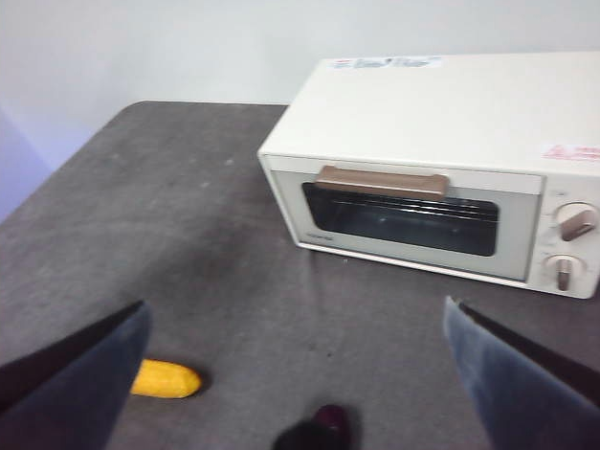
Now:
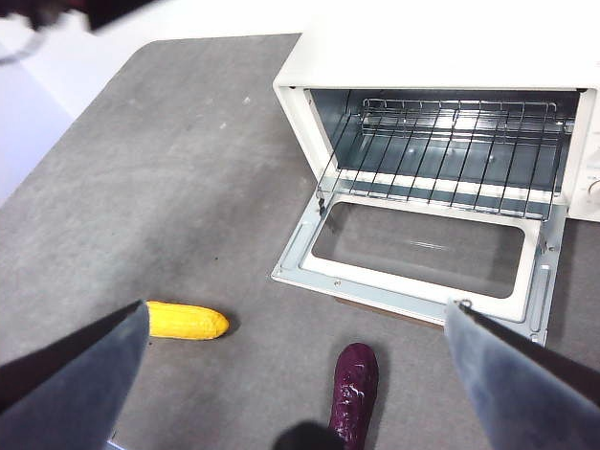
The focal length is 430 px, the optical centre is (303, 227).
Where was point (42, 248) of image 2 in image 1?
[10, 297]
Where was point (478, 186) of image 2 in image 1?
[444, 252]
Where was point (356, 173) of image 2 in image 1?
[332, 236]
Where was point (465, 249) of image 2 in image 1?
[432, 313]
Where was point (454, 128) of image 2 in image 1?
[420, 202]
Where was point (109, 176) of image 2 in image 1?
[86, 227]
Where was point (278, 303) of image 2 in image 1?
[252, 361]
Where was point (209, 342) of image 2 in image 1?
[179, 401]
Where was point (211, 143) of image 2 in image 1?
[193, 200]
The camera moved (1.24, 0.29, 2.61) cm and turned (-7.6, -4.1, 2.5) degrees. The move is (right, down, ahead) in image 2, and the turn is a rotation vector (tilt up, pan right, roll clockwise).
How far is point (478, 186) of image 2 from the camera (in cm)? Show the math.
In image 1: (444, 252)
Lens distortion: small
Corrected for the turn = (444, 252) rotated by (7.6, 4.1, -2.5) degrees = (479, 188)
Parallax in y = 188 - 186 = 2 px, too small to triangulate
Estimated depth ≈ 47.0 cm
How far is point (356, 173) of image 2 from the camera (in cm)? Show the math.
In image 1: (332, 236)
Lens distortion: small
Corrected for the turn = (332, 236) rotated by (7.6, 4.1, -2.5) degrees = (363, 177)
Parallax in x = 363 - 356 = 7 px, too small to triangulate
Estimated depth ≈ 54.3 cm
